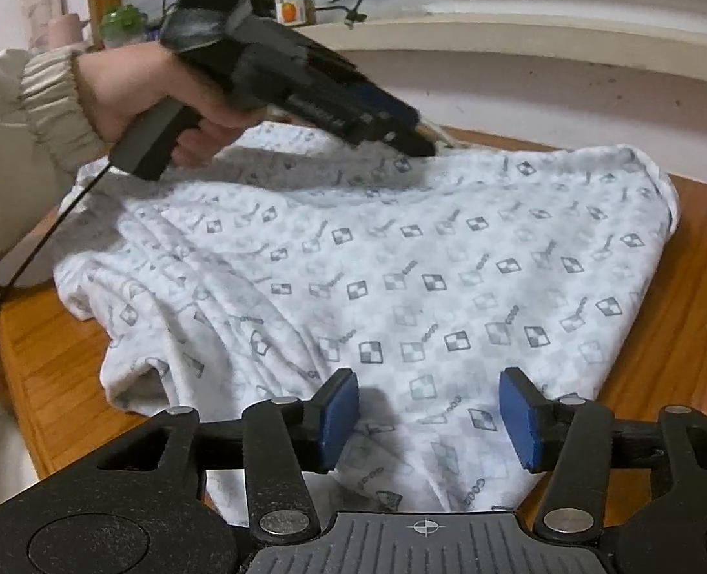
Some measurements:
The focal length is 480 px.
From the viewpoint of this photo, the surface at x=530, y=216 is 23.6 cm away.
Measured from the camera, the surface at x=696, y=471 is 5.7 cm away.
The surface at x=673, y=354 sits 16.0 cm from the camera.
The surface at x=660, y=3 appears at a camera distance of 30.6 cm.
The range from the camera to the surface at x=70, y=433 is 17.4 cm.
